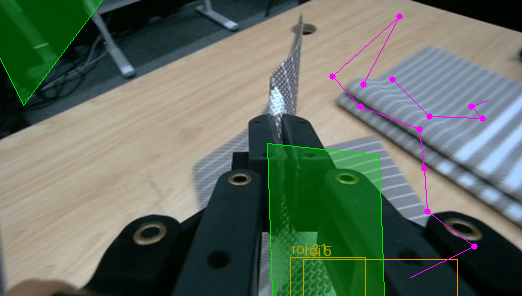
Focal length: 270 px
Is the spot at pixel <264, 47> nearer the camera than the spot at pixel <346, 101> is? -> nope
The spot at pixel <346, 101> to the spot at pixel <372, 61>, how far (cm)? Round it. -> 14 centimetres
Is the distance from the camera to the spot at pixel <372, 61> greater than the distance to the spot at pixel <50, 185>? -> yep
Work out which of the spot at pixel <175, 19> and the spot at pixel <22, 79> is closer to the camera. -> the spot at pixel <22, 79>
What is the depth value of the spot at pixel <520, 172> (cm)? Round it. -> 26 centimetres
